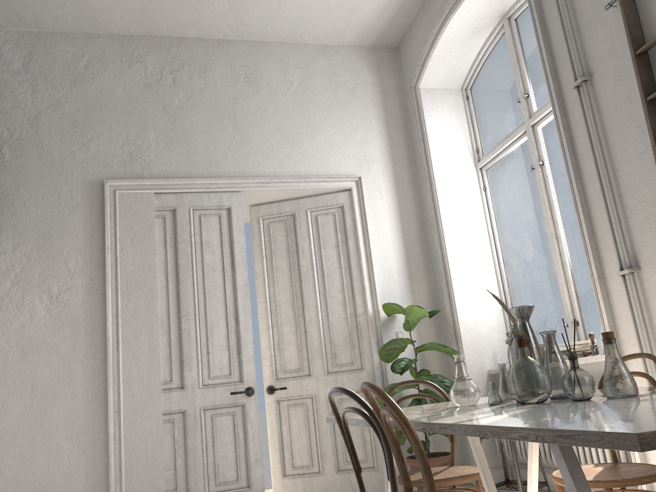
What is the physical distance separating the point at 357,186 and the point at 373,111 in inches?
34.4

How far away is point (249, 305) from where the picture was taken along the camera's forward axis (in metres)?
5.08

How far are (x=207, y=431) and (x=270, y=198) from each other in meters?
2.25

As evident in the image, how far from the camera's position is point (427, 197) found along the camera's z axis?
220 inches

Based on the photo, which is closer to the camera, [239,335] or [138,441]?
[138,441]

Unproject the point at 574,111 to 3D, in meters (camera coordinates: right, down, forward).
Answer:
(1.51, -0.86, 3.48)

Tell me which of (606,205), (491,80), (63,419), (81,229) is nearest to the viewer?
(606,205)

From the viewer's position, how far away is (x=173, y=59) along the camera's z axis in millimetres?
5509

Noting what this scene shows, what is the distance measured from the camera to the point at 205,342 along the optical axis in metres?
4.92

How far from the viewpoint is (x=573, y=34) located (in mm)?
3413

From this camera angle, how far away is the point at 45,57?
5.21 metres

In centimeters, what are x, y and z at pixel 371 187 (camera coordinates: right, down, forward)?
(44, -63, 565)

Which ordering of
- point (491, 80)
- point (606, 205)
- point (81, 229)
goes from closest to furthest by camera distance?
point (606, 205) → point (81, 229) → point (491, 80)

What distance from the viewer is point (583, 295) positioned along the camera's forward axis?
167 inches

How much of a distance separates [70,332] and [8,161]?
5.26 feet

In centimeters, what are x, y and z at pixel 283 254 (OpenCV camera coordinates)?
(-44, 3, 559)

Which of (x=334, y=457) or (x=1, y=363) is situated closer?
(x=1, y=363)

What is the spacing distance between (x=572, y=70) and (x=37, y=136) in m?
4.33

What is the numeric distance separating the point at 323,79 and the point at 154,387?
3.41 meters

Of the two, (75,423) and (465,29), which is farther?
(465,29)

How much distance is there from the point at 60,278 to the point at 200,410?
161cm

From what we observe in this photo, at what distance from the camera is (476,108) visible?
559cm

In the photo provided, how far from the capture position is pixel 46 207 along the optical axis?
4867mm
